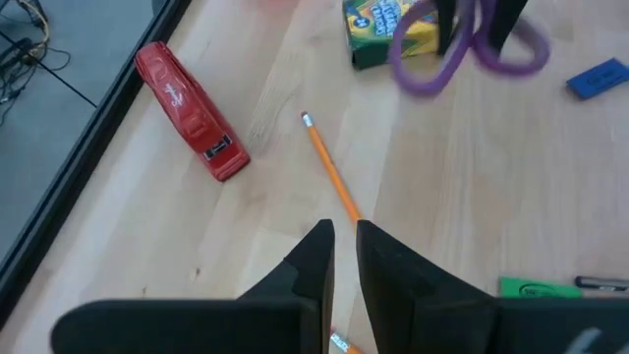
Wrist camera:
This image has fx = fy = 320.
> Using the camera's axis convention (x right, y down, z forward), give the vector in inches that goes from the gripper's fingertips to the purple-handled scissors.
[2.5, -3.2, 1.3]
> To reach the blue eraser, what x, y, z offset in inches should be added to the fingertip position? Axes are the camera's: x right, y down, z forward.
[8.6, -4.0, 5.5]
